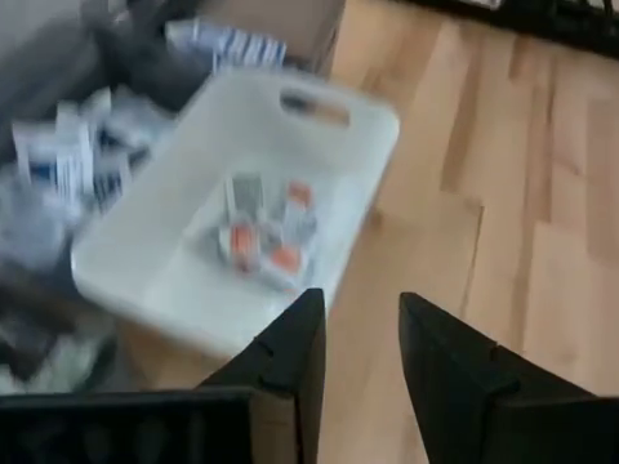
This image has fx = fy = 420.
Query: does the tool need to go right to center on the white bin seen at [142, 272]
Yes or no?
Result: No
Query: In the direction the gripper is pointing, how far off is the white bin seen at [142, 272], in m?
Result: 0.151m
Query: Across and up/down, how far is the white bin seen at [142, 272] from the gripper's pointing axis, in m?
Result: 0.133m to the left / 0.060m down
